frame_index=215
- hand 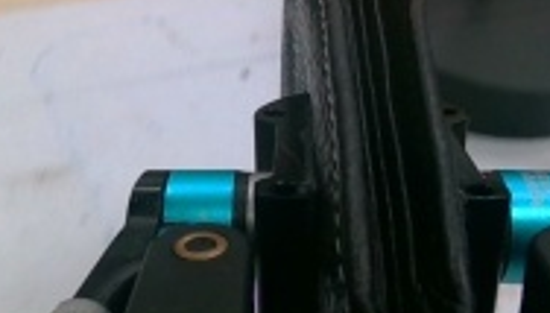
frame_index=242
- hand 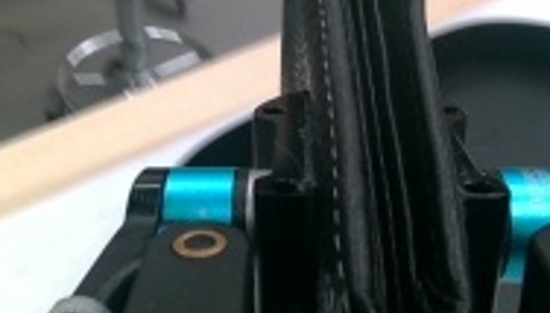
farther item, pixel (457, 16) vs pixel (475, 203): Pixel (457, 16).
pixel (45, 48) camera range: 156.6 centimeters.
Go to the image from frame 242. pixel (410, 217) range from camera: 7.8 centimeters.
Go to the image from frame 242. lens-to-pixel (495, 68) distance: 38.5 centimeters.
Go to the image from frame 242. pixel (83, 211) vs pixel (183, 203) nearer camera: Pixel (183, 203).
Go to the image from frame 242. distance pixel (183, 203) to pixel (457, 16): 42.5 centimeters.
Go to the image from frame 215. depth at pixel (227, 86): 31.1 centimeters.
